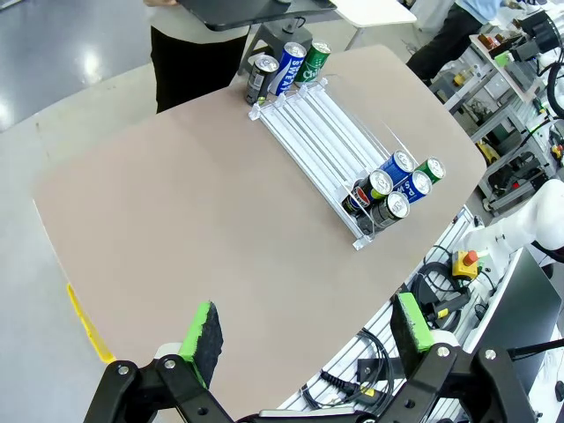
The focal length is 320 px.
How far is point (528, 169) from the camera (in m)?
2.06
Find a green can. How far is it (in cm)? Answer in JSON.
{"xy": [320, 50], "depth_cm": 66.8}
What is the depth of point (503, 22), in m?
2.50
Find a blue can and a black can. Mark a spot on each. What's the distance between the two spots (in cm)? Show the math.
Blue can: at (291, 61), depth ≈ 64.6 cm
Black can: at (265, 66), depth ≈ 61.4 cm
Offset across the image ≈ 6.2 cm
Depth offset = 64.6 − 61.4 = 3.2 cm
Distance = √(offset across the image² + depth offset²) = √(6.2² + 3.2²) = 7.0 cm
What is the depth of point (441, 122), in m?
0.95
